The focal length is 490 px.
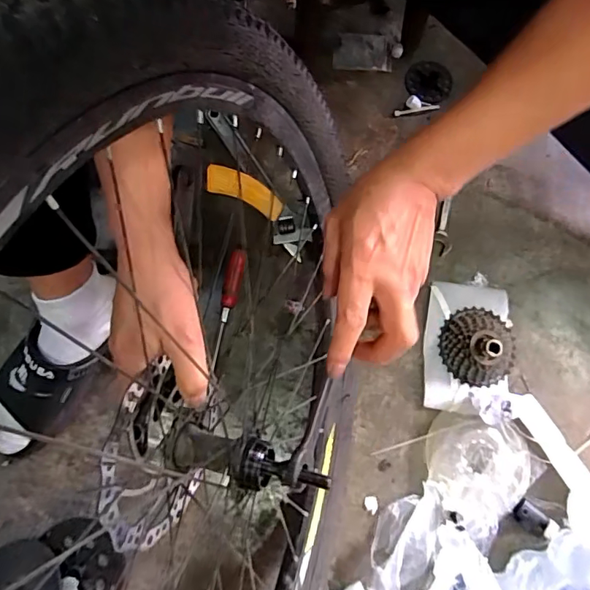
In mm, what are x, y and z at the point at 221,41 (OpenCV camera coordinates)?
(-45, -158, 273)

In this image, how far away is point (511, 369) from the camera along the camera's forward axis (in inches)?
28.94

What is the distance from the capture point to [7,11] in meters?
0.157

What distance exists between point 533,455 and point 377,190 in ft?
1.693

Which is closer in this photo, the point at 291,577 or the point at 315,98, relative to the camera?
the point at 315,98

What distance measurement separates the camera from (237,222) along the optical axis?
0.713 metres

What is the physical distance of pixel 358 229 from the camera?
36.4 cm

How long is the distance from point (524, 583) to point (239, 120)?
657mm

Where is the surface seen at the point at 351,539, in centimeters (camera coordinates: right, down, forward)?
(7.0, 30.2, 70.3)

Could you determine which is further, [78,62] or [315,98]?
[315,98]

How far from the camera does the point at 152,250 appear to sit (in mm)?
345

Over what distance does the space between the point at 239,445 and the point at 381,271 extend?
0.163 m

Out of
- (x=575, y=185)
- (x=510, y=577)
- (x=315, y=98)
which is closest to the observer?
(x=315, y=98)

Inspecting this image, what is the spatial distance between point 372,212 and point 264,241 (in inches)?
15.57

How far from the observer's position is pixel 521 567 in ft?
2.287

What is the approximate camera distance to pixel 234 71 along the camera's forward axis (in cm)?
31.1

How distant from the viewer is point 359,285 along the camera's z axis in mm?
363

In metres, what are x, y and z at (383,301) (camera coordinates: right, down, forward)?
(0.065, 0.000, 0.371)

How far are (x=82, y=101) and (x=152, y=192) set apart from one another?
14.4cm

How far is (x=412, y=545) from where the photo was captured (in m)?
0.697

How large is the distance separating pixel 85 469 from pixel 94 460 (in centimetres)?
1.7

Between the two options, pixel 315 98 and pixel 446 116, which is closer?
pixel 446 116

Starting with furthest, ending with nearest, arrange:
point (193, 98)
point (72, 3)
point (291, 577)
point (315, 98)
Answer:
point (291, 577) > point (315, 98) > point (193, 98) > point (72, 3)
